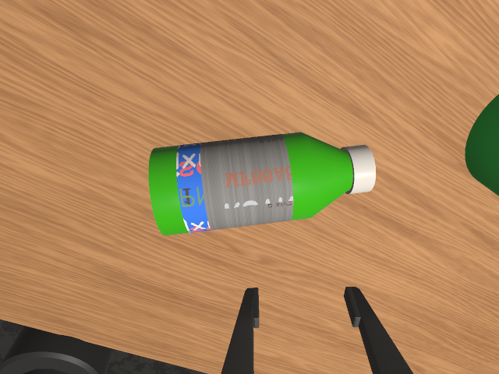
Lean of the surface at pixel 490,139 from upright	3 degrees
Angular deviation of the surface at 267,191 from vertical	76 degrees
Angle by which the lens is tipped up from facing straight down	29 degrees
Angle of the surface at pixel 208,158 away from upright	28 degrees
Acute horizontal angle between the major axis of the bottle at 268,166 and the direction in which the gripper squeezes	4 degrees
